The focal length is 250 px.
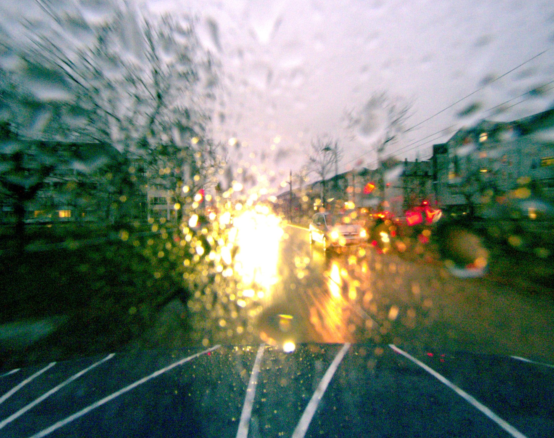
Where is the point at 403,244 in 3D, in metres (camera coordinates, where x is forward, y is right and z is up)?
(11.50, 5.59, -1.11)

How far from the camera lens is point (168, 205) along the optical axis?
69.1m

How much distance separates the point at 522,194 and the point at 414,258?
114ft

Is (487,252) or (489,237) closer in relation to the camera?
(487,252)

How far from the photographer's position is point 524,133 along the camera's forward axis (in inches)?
1669

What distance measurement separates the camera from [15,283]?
5.49 metres

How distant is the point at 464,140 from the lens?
5197cm

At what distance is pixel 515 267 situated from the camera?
6811 millimetres

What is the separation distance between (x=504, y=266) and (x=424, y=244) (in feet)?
16.2

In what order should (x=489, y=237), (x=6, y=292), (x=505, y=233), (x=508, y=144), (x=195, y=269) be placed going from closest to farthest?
1. (x=6, y=292)
2. (x=195, y=269)
3. (x=489, y=237)
4. (x=505, y=233)
5. (x=508, y=144)

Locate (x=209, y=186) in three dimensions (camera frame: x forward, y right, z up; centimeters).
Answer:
(1934, -531, 252)

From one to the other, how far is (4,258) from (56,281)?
6.17 m

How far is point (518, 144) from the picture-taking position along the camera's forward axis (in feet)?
142

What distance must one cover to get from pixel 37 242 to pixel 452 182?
208 ft

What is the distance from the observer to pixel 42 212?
6123cm

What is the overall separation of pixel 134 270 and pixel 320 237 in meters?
7.32

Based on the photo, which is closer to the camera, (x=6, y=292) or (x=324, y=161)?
(x=6, y=292)

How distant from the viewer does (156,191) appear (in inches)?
2681

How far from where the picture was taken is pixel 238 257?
10018 mm

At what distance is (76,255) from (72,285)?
16.4 ft

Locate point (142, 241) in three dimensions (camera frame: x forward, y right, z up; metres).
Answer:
(14.31, -7.90, -1.31)

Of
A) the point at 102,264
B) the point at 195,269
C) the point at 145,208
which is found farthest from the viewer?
the point at 145,208

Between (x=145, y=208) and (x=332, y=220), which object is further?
(x=145, y=208)
